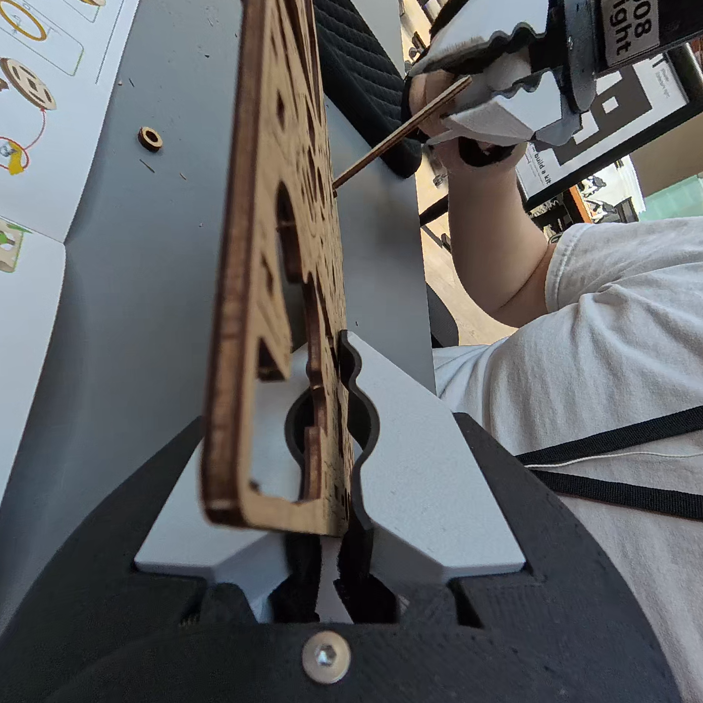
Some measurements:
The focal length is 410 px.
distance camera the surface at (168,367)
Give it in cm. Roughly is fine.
Roughly 14cm
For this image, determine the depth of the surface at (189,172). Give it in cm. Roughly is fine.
Roughly 18cm
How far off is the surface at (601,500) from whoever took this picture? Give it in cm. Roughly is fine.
Roughly 27cm
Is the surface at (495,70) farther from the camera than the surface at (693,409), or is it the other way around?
The surface at (693,409)
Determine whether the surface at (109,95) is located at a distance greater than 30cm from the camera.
Nope
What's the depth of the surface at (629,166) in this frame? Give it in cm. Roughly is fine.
Roughly 324cm
